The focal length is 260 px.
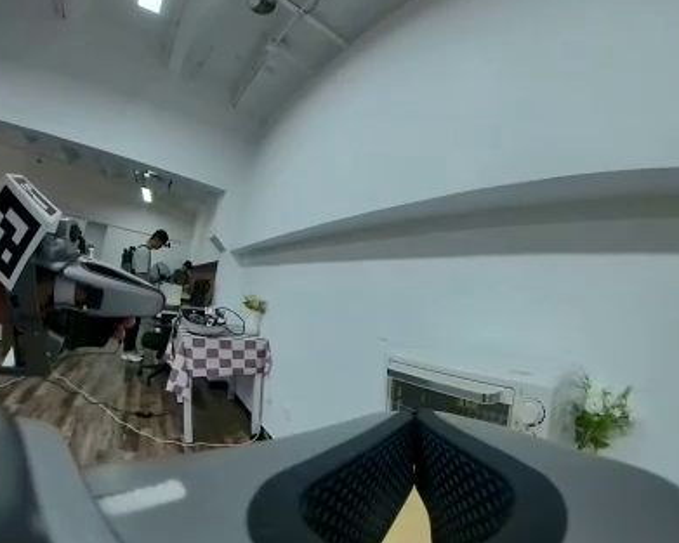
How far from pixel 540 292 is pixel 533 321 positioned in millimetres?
88

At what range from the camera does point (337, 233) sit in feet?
4.774

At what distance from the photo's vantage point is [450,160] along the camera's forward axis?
75.1cm

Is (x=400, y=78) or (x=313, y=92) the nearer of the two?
(x=400, y=78)

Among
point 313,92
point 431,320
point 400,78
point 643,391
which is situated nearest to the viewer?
point 643,391

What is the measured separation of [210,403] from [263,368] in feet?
3.235

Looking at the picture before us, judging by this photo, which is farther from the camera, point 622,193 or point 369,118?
point 369,118

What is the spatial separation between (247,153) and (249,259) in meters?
1.342

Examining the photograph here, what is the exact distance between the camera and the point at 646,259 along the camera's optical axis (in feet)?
1.183

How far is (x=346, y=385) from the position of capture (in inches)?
47.32

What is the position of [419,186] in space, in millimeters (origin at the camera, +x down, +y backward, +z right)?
(-291, -838, 257)

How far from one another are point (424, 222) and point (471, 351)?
1.742 ft

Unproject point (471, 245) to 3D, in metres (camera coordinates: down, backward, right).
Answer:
(-0.094, -0.804, 0.437)

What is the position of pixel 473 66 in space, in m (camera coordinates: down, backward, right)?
(-0.772, -0.747, 0.434)

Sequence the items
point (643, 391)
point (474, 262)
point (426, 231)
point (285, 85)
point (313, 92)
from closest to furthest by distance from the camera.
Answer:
point (643, 391) → point (474, 262) → point (426, 231) → point (313, 92) → point (285, 85)

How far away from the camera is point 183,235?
15.953ft

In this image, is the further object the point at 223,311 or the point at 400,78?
the point at 223,311

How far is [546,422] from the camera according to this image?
12.53 inches

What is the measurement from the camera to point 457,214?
0.862 metres

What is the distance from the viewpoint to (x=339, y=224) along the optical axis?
4.210 feet

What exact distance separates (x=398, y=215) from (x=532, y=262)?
1.773ft

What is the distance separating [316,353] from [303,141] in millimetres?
1441

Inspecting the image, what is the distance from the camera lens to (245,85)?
8.585 feet
